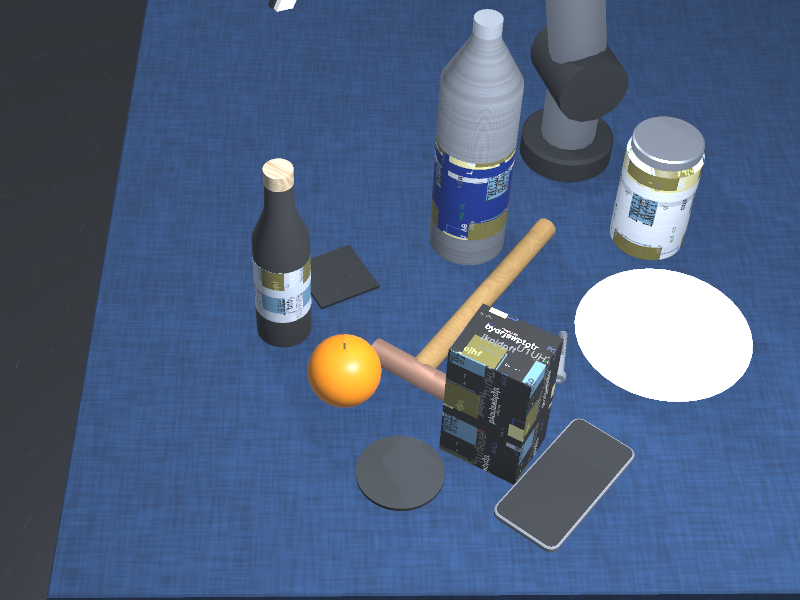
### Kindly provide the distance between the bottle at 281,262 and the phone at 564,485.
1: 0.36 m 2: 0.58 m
1

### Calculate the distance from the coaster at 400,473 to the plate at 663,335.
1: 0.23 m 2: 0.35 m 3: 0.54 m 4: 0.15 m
2

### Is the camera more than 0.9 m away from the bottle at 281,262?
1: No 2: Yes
2

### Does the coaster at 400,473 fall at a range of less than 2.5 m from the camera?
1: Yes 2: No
1

